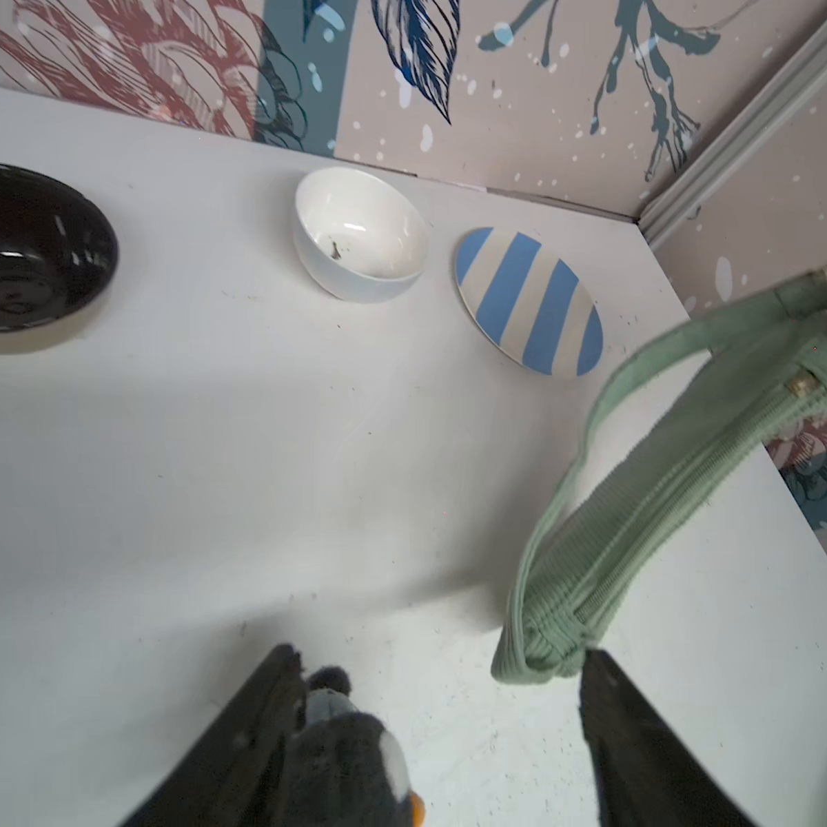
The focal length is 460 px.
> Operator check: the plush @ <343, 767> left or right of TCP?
Should be left.
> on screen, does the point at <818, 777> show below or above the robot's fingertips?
In the image, the point at <818, 777> is below the robot's fingertips.
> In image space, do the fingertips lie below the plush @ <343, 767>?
No.
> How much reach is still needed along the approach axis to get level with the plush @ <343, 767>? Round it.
Close to 0.04 m.
